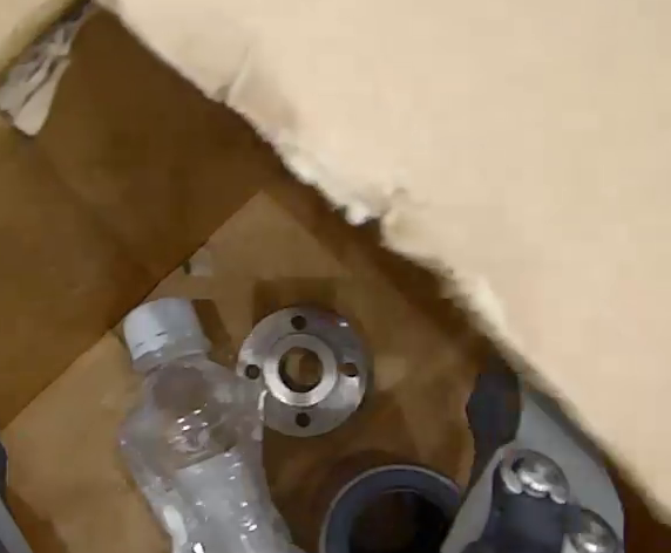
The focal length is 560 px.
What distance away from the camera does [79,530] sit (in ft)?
0.772

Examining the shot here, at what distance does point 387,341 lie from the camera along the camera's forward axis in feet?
0.854

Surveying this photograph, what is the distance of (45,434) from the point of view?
24.4cm

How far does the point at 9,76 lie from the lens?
0.389 feet

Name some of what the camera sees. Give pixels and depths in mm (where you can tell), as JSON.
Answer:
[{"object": "black ring", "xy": [388, 534]}, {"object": "clear plastic bottle", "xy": [210, 482]}, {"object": "metal flange", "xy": [302, 368], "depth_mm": 246}]

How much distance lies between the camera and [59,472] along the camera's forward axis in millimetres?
240

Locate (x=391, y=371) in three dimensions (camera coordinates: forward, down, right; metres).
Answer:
(0.257, 0.042, 0.024)

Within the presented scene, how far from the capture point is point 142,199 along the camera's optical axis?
0.198 m

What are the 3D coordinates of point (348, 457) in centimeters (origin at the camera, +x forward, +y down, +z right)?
(24.7, 7.9, 0.6)

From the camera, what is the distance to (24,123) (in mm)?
131

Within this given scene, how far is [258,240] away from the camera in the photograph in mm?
268

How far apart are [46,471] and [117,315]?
8.1 cm
